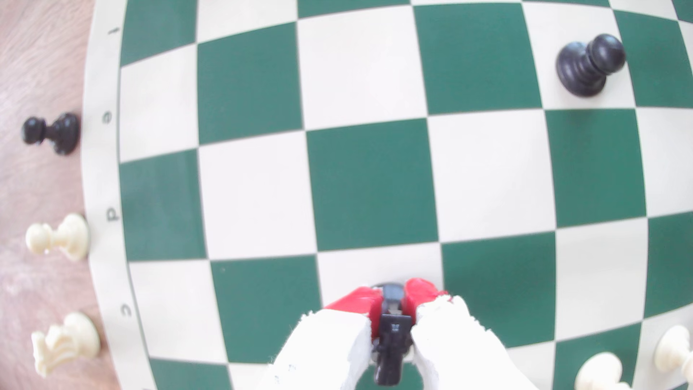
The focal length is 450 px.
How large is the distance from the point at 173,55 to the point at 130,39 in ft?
0.083

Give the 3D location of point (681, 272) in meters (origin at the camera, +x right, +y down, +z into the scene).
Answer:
(0.116, 0.025, 0.119)

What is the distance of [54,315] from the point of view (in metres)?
0.148

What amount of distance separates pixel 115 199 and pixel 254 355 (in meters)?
0.075

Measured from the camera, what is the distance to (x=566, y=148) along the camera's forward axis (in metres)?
0.123

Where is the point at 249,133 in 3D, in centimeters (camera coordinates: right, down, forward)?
(-3.6, -2.2, 13.3)

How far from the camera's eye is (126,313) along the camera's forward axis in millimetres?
142

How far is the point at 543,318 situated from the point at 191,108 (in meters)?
0.132

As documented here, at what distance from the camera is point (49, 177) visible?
14.5 cm

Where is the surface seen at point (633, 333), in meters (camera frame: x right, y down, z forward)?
(0.095, 0.045, 0.122)

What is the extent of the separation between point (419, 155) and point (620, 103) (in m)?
0.072

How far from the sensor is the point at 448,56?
0.413 ft

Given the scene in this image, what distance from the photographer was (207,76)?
13.4cm

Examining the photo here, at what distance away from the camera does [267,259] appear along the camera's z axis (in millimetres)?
134

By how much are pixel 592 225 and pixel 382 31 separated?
0.292 ft

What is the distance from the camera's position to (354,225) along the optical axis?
131 mm

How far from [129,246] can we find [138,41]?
0.077m

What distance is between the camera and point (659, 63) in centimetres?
11.7
